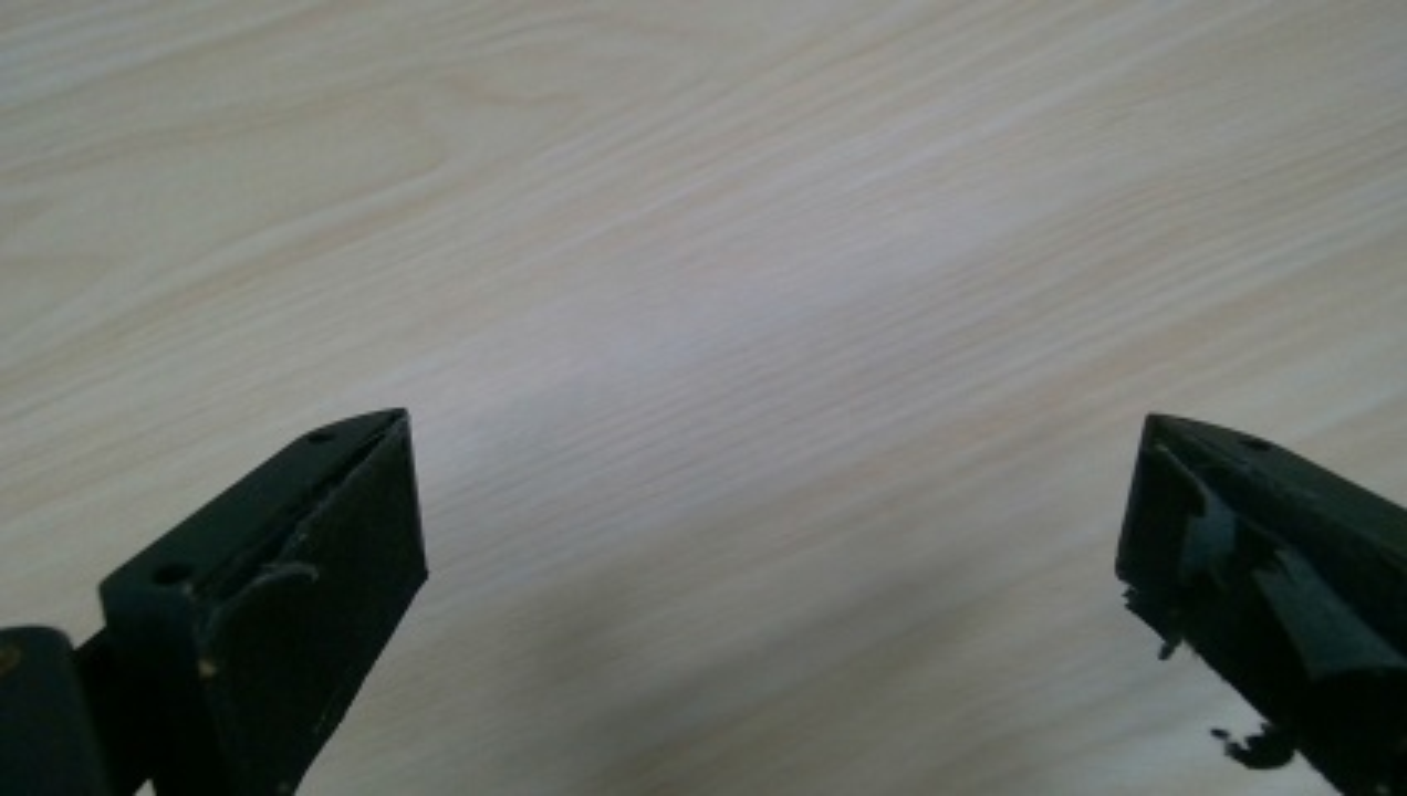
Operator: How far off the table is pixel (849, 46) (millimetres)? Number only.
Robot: 0
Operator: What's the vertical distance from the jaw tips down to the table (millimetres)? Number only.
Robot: 16
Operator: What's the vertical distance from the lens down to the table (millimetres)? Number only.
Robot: 126
